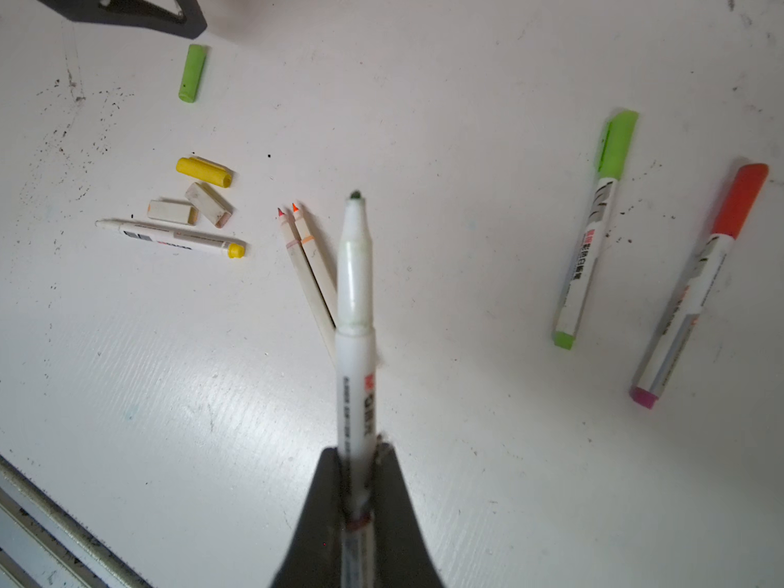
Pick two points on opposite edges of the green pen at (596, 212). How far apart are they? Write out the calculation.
Real size: about 14.1 cm
Edges: (559, 346), (624, 111)
Size in the image = sqrt((624 - 559)^2 + (346 - 111)^2) = 244 px
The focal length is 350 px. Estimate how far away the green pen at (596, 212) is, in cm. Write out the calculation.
Depth = focal length * real size / size in the image = 350 * 14.1 / 244 = 20.2 cm
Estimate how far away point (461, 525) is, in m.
0.206
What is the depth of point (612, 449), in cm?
19.8
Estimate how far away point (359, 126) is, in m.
0.255
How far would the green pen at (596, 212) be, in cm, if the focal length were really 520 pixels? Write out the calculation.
Depth = focal length * real size / size in the image = 520 * 14.1 / 244 = 30.0 cm
